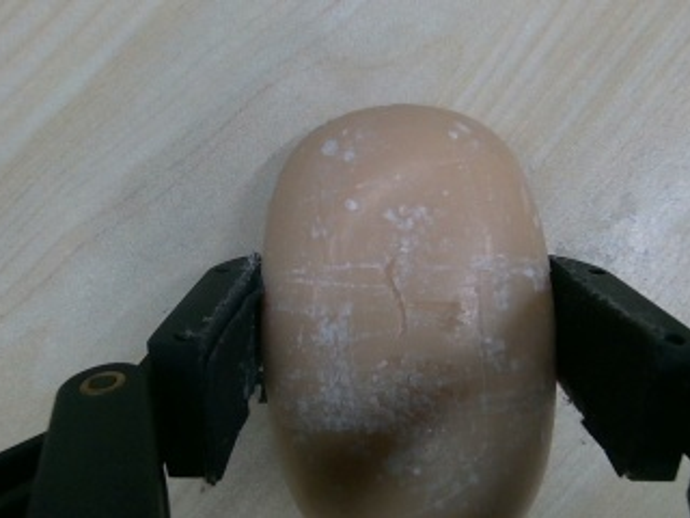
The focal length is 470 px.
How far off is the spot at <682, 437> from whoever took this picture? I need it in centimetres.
Approximately 6.7 centimetres
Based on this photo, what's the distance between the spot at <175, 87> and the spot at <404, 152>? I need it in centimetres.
Approximately 6.2 centimetres
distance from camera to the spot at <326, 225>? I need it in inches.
Approximately 3.2 inches
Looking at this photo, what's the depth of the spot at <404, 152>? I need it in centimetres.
Approximately 8.2 centimetres
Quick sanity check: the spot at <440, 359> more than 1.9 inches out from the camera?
Yes
